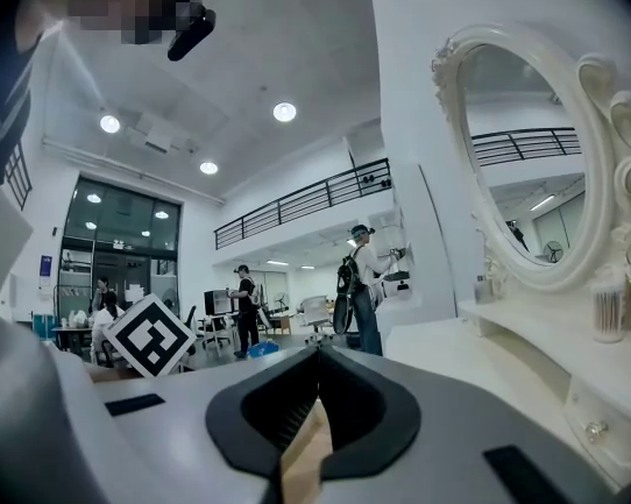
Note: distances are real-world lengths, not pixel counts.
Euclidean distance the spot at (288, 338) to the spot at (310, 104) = 5.29 meters.
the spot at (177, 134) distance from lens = 3.32 meters.
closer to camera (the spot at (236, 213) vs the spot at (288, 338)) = The spot at (288, 338).
